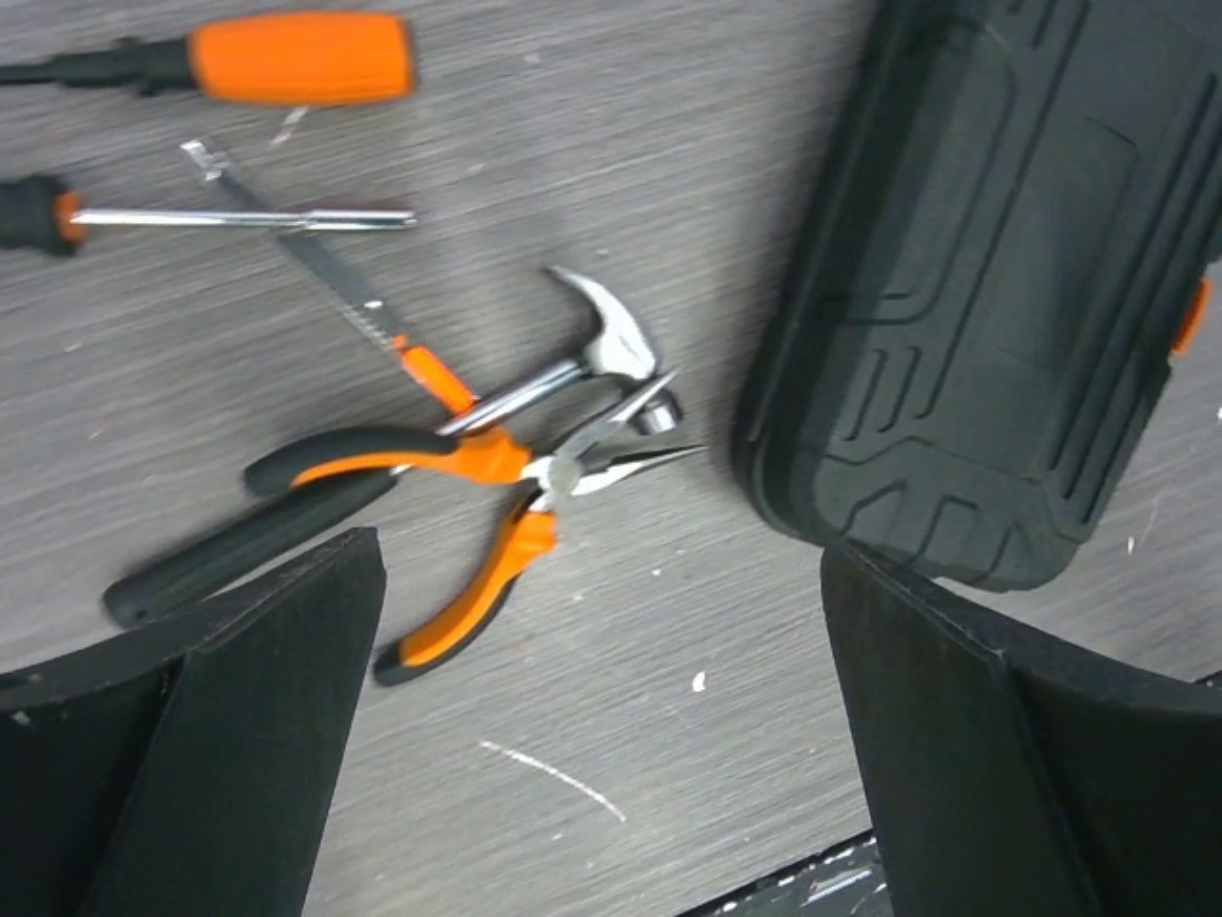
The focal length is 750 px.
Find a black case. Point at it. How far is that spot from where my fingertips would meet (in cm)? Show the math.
Where the fingertips would meet: at (600, 547), depth ≈ 14.9 cm
Black case: at (1007, 243), depth ≈ 24.8 cm
Ahead = object depth − fingertip depth = 24.8 − 14.9 = 9.9 cm
Right of the fingertips ≈ 13.4 cm
Down from the fingertips ≈ -9.0 cm
Distance = √(ahead² + right² + down²) = √(9.9² + 13.4² + (-9.0)²) = 18.9 cm
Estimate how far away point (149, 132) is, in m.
0.238
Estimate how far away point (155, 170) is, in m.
0.240
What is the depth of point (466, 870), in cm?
32.3
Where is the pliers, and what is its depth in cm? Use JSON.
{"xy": [485, 457], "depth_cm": 25.9}
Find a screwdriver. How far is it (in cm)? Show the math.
Pixel: (273, 58)
Opposite edges: (50, 58), (413, 58)
Apparent size = 413 − 50 = 363 px
Real size ≈ 10.6 cm
Depth = focal length × real size / apparent size = 750 × 10.6 / 363 = 21.9 cm
